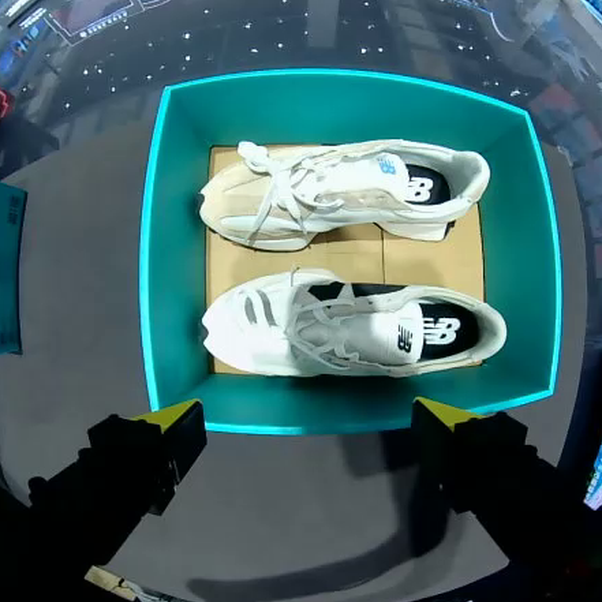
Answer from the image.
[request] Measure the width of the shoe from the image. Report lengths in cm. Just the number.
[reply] 7.9
